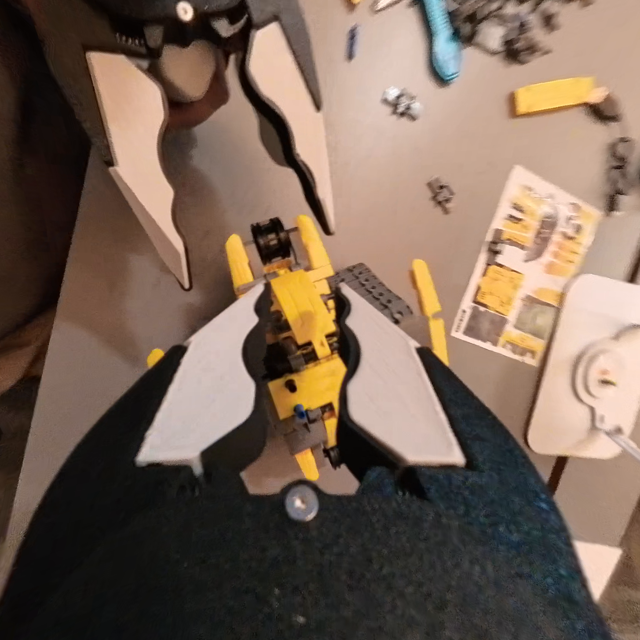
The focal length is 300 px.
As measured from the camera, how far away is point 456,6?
268 mm

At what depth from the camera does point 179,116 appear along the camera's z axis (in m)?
0.172

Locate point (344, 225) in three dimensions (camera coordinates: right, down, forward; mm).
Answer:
(22, -91, 284)

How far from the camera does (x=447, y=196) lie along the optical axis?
0.980ft

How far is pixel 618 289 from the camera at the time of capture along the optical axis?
0.375 m

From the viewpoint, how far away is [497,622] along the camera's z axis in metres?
0.042

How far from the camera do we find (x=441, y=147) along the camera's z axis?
29.5cm

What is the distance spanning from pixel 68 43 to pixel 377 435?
175mm

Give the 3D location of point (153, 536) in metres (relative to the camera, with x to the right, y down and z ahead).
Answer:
(-0.027, 0.035, 0.047)

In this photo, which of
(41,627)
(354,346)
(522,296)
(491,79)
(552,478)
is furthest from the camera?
(552,478)

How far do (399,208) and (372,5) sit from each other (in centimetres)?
17.5

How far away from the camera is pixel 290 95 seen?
14.6 centimetres

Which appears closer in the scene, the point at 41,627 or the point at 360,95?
the point at 41,627

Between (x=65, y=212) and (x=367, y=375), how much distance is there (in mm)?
282

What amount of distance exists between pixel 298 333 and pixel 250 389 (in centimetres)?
9.2

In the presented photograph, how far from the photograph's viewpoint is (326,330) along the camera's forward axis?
17.2 centimetres

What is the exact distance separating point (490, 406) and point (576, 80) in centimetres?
35.8

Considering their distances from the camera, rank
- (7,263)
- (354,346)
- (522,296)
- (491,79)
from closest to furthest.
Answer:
(354,346) < (7,263) < (491,79) < (522,296)

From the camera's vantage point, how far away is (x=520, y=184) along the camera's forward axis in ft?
1.062

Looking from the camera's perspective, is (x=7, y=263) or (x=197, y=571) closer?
(x=197, y=571)

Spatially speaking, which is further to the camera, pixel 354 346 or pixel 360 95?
pixel 360 95

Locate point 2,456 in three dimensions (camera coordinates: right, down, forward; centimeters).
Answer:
(-98.7, 42.2, 88.0)
